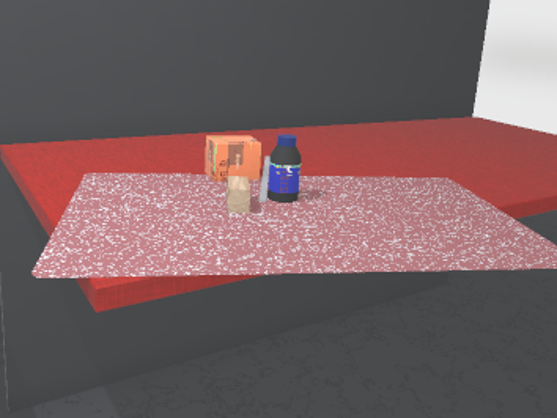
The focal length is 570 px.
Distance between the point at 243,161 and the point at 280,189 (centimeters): 12.5
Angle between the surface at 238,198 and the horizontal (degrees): 89
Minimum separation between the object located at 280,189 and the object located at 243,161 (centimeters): 7.6
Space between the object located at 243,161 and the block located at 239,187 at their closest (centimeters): 8.6
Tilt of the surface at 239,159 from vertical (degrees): 0
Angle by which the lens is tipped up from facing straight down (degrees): 71
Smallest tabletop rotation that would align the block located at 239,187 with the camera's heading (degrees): 8
